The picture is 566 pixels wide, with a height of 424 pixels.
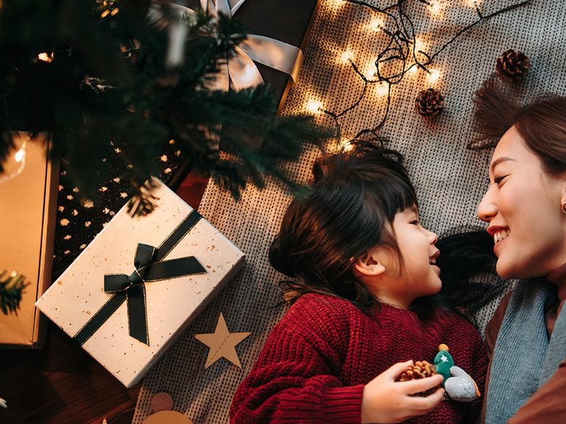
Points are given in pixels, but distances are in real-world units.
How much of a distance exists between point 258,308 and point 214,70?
0.79 metres

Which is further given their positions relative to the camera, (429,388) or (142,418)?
(142,418)

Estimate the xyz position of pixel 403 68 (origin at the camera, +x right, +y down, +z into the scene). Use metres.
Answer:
(0.27, -0.32, 1.48)

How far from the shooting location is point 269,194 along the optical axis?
58.7 inches

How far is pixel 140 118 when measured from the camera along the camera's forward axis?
69cm

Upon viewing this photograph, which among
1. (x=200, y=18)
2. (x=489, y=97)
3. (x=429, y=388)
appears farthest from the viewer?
(x=489, y=97)

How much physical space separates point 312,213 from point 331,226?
0.05m

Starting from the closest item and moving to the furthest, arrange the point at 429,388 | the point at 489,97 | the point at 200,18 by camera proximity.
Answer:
the point at 200,18
the point at 429,388
the point at 489,97

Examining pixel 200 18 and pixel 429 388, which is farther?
pixel 429 388

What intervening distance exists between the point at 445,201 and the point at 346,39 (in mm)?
422

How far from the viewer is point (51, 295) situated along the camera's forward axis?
137 centimetres

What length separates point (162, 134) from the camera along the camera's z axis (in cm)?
70

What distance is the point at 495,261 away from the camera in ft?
4.55

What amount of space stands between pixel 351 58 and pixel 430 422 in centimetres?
78

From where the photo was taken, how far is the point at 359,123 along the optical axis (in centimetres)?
148

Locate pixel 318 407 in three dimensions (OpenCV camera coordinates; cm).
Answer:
(6, 32, 112)

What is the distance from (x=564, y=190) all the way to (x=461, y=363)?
0.39 m

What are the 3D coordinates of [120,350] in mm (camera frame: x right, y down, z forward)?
(-316, 270, 1361)

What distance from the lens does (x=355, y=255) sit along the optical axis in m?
1.24

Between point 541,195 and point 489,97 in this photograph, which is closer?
point 541,195

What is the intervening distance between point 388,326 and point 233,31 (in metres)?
0.67

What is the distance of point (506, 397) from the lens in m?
1.16

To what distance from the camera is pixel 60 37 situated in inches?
26.9
